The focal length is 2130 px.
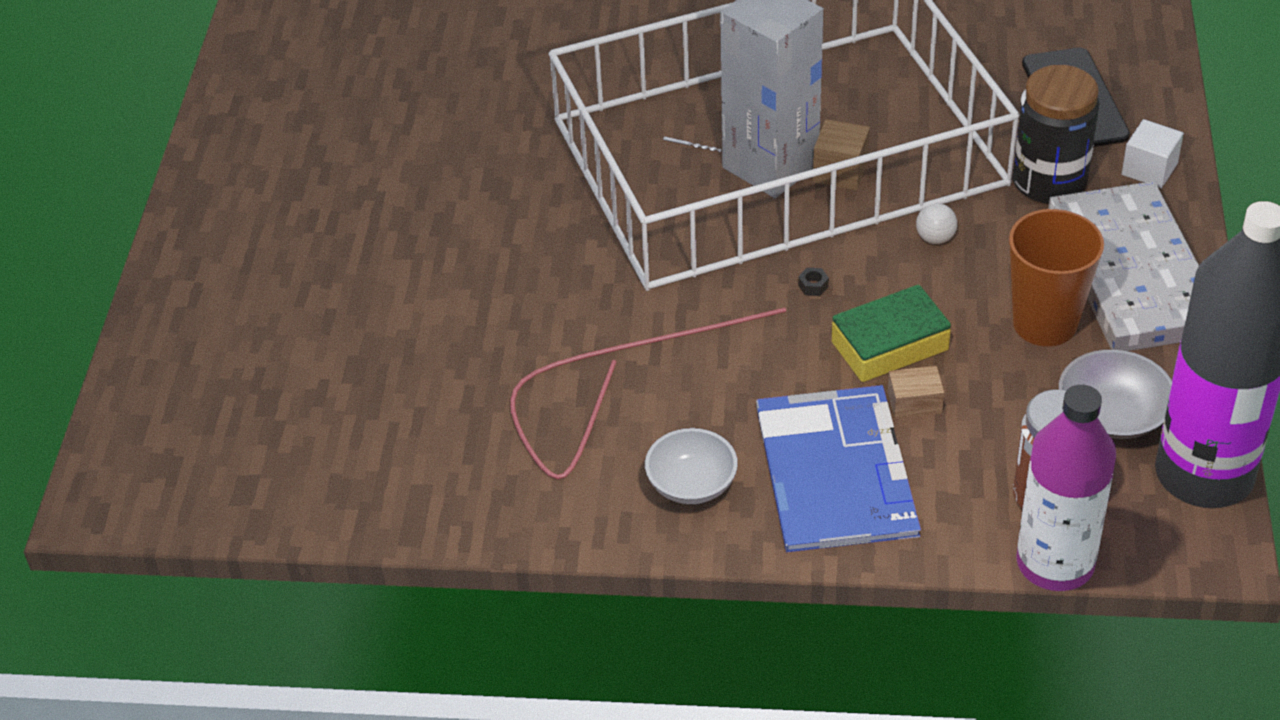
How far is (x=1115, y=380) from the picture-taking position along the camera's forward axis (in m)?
1.967

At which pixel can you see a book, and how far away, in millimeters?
(836, 469), 1904 millimeters

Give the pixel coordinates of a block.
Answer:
[915, 392]

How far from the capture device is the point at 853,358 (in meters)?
1.984

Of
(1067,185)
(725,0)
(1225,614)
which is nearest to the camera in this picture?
(1225,614)

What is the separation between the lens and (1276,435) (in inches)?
109.27

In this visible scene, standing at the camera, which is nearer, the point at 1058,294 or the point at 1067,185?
the point at 1058,294

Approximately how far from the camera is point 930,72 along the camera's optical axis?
89.60 inches

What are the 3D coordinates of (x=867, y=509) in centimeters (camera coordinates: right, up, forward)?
(20.0, -13.2, 187.1)

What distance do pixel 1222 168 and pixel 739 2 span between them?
1.315m

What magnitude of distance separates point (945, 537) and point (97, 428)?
78.9 centimetres

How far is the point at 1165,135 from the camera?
2.143 metres

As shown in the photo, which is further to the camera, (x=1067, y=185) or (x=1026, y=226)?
(x=1067, y=185)

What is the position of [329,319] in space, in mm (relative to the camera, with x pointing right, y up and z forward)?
(-302, 39, 2072)

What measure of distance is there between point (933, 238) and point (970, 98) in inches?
7.44

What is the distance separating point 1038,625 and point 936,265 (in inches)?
26.51

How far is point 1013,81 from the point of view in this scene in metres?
2.277

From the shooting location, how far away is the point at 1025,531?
5.883ft

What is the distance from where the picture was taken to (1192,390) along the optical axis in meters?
1.785
